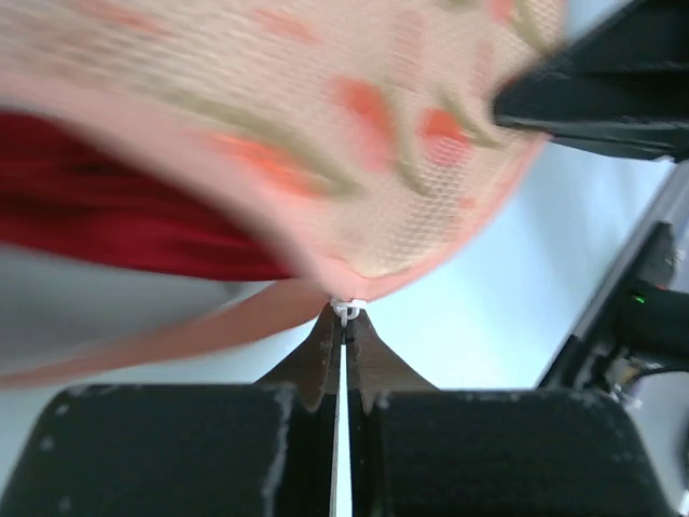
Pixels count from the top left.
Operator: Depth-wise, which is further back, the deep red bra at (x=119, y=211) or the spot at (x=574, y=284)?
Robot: the spot at (x=574, y=284)
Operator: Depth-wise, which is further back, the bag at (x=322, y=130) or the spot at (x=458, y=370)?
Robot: the spot at (x=458, y=370)
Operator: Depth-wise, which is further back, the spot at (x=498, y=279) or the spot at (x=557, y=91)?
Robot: the spot at (x=498, y=279)
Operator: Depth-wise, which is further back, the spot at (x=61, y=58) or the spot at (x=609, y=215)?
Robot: the spot at (x=609, y=215)
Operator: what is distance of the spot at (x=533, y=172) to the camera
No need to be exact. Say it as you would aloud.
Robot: two hundred fifty-four millimetres
